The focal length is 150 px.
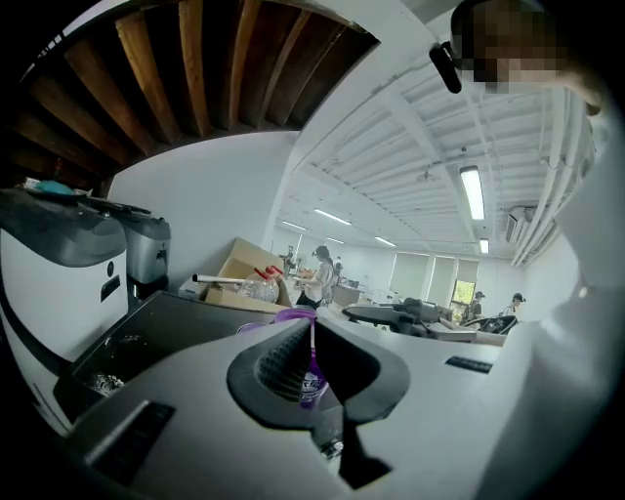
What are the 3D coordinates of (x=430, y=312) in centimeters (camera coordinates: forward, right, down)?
(17.2, 17.6, 9.7)

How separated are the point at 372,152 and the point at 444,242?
392.0 cm

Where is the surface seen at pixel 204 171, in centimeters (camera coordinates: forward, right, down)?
(113.5, -100.6, -72.1)

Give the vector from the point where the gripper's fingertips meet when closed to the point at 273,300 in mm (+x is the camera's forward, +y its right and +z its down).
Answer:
(787, -242, 285)

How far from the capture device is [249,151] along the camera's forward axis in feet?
4.317

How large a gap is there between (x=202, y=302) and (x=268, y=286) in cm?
42.0

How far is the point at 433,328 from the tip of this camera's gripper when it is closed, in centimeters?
15.6

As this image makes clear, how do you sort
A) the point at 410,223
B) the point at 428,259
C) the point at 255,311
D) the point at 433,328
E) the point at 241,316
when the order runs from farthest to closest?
the point at 428,259 → the point at 410,223 → the point at 255,311 → the point at 241,316 → the point at 433,328

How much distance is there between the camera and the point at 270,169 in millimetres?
1478

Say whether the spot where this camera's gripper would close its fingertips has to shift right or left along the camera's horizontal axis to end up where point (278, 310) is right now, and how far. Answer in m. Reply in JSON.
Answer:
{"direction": "left", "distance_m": 0.200}

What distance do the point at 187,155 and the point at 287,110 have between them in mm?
1045

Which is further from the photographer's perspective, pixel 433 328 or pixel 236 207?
pixel 236 207

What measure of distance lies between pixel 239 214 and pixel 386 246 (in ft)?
15.261

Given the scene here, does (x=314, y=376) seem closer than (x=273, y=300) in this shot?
Yes

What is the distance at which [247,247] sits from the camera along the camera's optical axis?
1380 millimetres

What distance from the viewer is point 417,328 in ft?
0.510

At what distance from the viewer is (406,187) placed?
84.06 inches

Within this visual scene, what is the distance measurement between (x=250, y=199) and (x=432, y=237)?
510.7 centimetres

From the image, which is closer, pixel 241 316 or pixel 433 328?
pixel 433 328

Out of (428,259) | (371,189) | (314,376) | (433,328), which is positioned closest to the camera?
(433,328)

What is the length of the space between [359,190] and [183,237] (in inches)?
115.41

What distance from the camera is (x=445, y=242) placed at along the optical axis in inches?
139.51

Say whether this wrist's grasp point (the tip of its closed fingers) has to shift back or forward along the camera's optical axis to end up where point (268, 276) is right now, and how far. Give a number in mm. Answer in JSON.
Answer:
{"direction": "forward", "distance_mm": 728}

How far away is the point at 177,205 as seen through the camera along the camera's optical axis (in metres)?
1.063

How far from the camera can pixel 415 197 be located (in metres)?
2.322

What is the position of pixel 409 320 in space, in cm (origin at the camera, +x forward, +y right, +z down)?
(18.0, 14.5, 10.8)

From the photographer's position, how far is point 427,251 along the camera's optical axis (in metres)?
3.983
